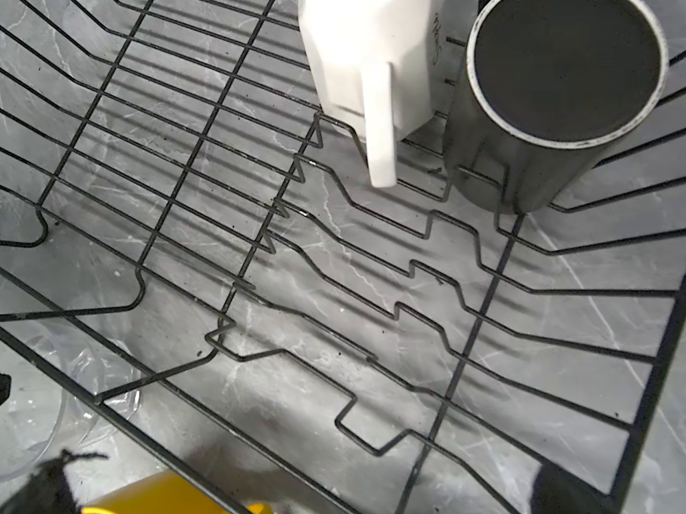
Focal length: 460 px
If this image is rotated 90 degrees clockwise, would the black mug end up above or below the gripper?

below

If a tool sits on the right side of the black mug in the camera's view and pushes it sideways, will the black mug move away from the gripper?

no

